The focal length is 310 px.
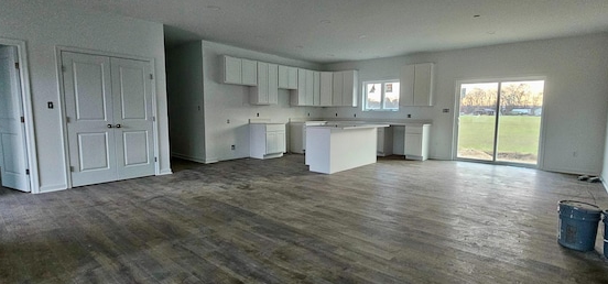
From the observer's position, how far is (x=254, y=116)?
804cm

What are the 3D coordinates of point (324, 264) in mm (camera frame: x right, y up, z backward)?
(163, -956, -2401)

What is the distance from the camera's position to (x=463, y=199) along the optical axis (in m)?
4.08

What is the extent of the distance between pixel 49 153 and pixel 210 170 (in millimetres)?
2466

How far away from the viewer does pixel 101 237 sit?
118 inches

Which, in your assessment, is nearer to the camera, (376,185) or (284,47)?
(376,185)

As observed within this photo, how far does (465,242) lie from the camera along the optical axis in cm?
274

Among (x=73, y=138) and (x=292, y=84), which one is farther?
(x=292, y=84)

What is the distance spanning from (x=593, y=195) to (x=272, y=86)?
6611mm

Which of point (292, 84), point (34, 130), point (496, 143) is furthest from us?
point (292, 84)

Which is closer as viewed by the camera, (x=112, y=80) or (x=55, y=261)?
(x=55, y=261)

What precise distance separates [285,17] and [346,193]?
290 cm

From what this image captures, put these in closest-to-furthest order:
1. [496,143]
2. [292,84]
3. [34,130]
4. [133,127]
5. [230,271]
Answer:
[230,271]
[34,130]
[133,127]
[496,143]
[292,84]

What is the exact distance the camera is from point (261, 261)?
248 cm

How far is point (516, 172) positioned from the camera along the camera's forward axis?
5894 mm

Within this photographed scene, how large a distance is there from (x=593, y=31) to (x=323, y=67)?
6539mm

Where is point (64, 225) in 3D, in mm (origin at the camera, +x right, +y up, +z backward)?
(-2460, -859, -3341)

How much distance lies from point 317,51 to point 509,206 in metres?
5.53

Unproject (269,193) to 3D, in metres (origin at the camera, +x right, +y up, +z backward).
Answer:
(-0.49, -0.74, -4.53)

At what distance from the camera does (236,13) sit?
15.8 feet

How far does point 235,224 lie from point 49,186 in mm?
3253

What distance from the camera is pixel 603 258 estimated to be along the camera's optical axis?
2391mm

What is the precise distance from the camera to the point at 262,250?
2.67m
